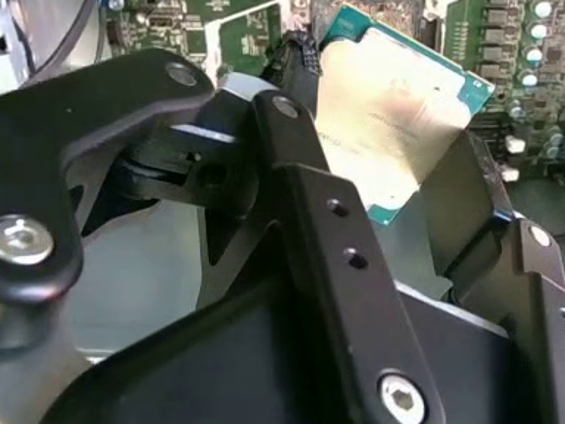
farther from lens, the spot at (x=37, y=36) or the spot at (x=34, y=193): the spot at (x=37, y=36)
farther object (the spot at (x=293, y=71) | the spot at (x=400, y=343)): the spot at (x=293, y=71)
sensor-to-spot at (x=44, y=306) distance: 7 cm
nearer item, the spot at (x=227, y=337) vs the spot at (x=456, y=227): the spot at (x=227, y=337)
